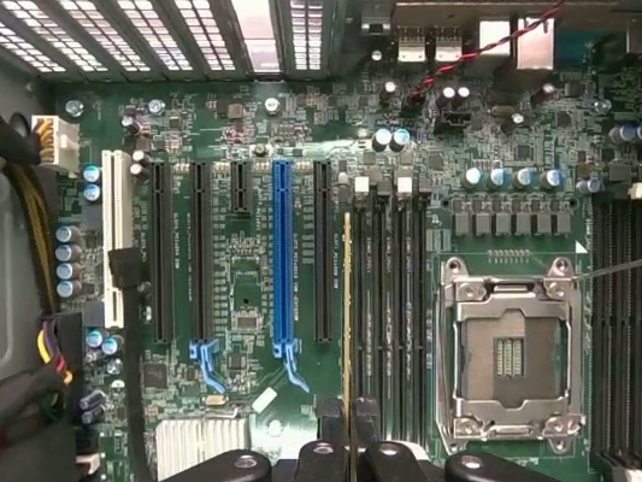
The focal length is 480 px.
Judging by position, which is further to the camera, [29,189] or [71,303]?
[71,303]

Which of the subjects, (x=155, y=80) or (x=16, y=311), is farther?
(x=155, y=80)

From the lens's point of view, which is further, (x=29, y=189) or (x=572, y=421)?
(x=572, y=421)

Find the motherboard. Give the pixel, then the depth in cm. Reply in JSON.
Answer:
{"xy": [239, 295], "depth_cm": 24.3}

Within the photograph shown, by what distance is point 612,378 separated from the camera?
0.799ft

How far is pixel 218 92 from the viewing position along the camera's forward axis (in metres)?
0.246

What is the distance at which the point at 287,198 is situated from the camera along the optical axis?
23.5cm

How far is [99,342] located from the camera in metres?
0.233

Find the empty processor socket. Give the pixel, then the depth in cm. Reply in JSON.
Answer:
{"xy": [506, 351], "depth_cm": 24.2}

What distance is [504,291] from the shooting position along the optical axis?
0.792 ft

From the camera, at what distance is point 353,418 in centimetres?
13.7

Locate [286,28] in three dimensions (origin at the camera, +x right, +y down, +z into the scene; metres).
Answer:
(-0.014, -0.085, 0.193)

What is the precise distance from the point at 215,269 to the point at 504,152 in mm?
161

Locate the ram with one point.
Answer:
(347, 321)

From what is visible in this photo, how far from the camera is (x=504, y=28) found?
0.220 meters

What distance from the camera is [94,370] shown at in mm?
241

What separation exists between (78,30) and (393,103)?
0.145 m

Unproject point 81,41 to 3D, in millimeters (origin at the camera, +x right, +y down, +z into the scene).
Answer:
(-101, -84, 202)

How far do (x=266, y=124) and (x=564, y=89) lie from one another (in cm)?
15.6

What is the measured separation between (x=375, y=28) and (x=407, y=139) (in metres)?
0.053
